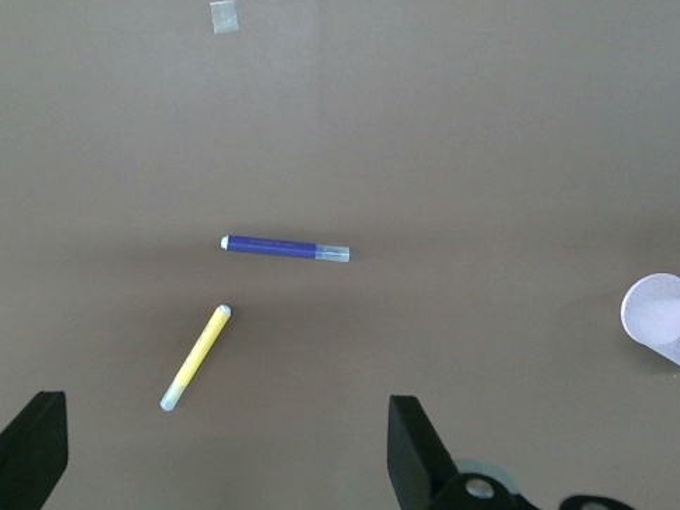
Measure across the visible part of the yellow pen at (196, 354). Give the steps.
Physical size ≈ 13.7 cm
Edge pixels: (163, 410), (227, 305)
Size in pixels = √((227 − 163)² + (410 − 305)²) = 123 px
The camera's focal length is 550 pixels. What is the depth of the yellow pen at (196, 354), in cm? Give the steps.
Distance = focal length × physical size / size in pixels = 550 × 13.7 / 123 = 61.3 cm
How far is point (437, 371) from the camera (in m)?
0.589
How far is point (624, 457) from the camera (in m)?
0.608
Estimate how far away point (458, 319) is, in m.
0.581
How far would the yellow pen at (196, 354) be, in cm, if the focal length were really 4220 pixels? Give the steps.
Distance = focal length × physical size / size in pixels = 4220 × 13.7 / 123 = 470.0 cm
